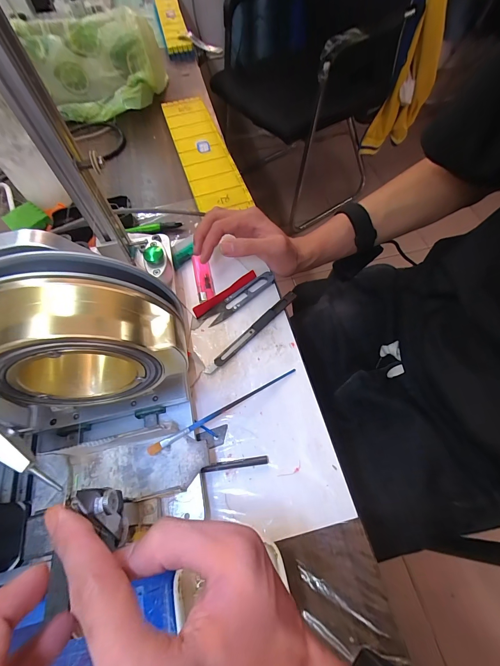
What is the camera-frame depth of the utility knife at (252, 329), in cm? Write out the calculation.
Opposite edges: (206, 373), (294, 293)
Physical size parallel to the image plane ≈ 13.8 cm
Size in pixels = √((294 − 206)² + (373 − 293)²) = 119 px
Focal length ≈ 300 px
Depth = focal length × physical size ÷ size in pixels = 300 × 13.8 ÷ 119 = 34.8 cm
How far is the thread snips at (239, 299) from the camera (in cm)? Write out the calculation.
Opposite edges: (208, 326), (274, 277)
Physical size parallel to the image plane ≈ 10.1 cm
Size in pixels = √((274 − 208)² + (326 − 277)²) = 82 px
Depth = focal length × physical size ÷ size in pixels = 300 × 10.1 ÷ 82 = 37.0 cm
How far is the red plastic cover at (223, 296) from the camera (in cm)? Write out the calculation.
Opposite edges: (194, 314), (255, 275)
Physical size parallel to the image plane ≈ 9.1 cm
Size in pixels = √((255 − 194)² + (314 − 275)²) = 72 px
Depth = focal length × physical size ÷ size in pixels = 300 × 9.1 ÷ 72 = 37.9 cm
